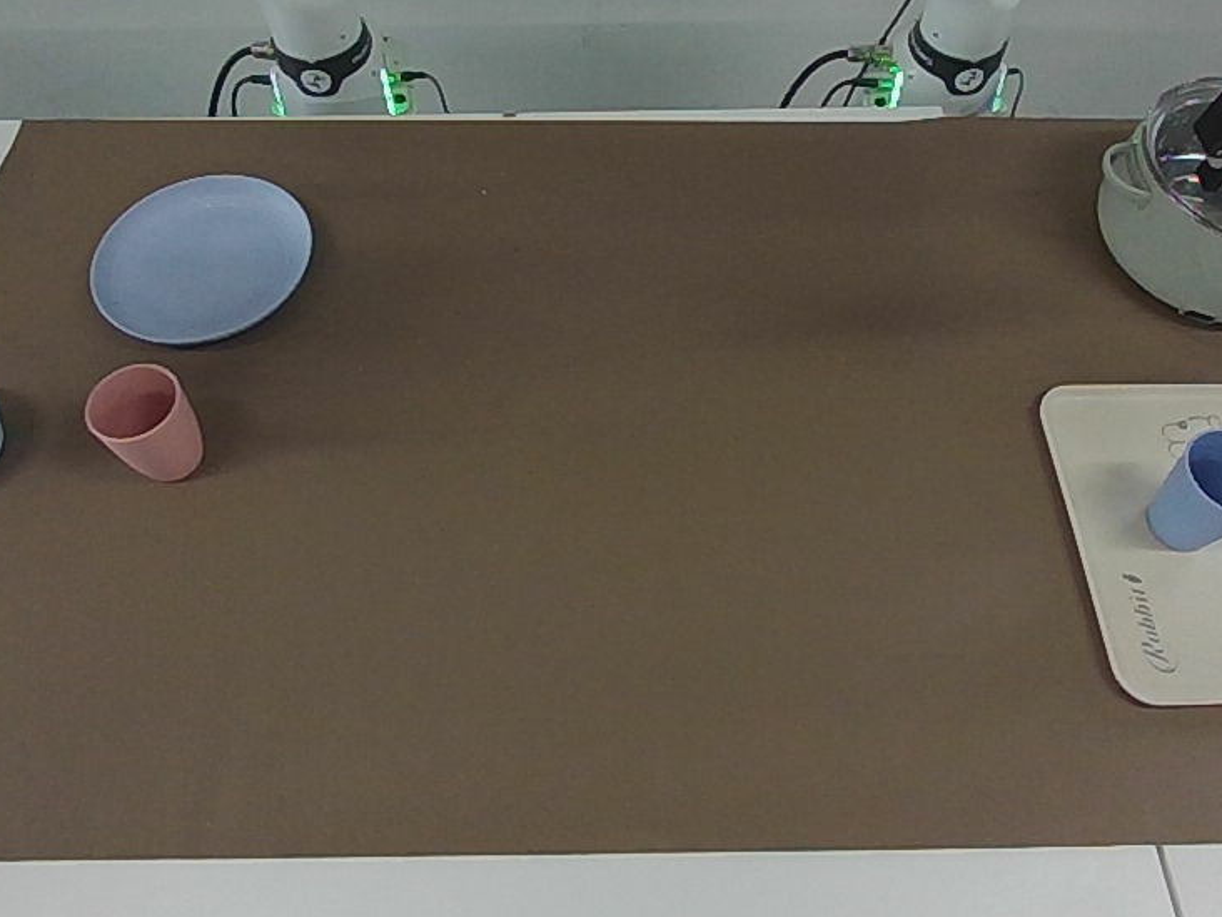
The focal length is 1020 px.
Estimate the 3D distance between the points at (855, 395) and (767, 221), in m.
0.240
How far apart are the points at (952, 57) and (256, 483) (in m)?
0.954
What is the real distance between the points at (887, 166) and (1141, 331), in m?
0.333
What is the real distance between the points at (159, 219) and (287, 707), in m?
0.568
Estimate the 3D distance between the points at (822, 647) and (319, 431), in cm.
51.0
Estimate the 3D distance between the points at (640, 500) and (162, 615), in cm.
42.6
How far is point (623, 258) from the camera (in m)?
1.121
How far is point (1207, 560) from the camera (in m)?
0.920
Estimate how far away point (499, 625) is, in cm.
88.4
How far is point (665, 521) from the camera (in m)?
0.942
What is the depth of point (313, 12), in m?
1.207
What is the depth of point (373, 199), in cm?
116.7
